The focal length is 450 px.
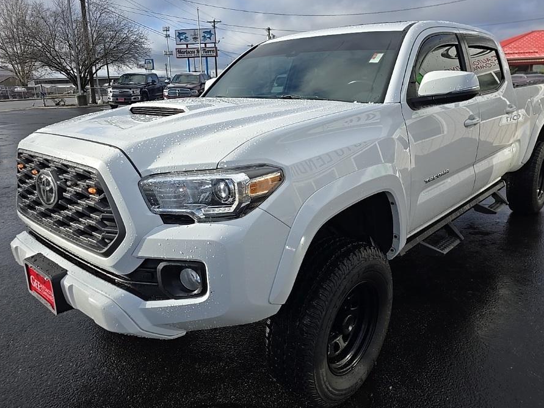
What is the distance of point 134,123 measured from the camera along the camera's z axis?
217cm

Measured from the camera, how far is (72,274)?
1961 mm

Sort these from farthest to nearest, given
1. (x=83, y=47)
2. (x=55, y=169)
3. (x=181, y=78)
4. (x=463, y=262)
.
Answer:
(x=83, y=47)
(x=181, y=78)
(x=463, y=262)
(x=55, y=169)

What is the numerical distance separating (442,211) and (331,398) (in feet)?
5.19

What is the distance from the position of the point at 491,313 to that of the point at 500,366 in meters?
0.64

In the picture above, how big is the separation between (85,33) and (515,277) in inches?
1313

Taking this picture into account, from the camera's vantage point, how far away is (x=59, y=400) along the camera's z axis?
88.7 inches

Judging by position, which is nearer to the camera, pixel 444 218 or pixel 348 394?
pixel 348 394

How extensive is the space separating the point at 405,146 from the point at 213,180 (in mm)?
1232

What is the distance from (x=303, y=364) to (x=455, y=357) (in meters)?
1.14

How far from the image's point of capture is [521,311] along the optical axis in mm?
3069

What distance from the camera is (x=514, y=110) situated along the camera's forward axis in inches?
155

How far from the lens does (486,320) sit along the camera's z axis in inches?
117

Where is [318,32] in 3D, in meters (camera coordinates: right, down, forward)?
(0.35, -1.31, 3.39)

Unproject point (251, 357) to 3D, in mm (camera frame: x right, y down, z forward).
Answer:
(-118, 891, 2611)

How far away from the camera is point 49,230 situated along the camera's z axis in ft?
7.02

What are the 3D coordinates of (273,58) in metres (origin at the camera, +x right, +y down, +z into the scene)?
(0.01, -1.12, 3.41)

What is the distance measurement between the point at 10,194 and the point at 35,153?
15.9 feet

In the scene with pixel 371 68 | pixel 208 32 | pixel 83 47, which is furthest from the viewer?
pixel 208 32

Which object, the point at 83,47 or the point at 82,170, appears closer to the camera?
the point at 82,170

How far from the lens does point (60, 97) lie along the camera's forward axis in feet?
110

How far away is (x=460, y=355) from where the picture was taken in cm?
260

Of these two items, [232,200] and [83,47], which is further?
[83,47]
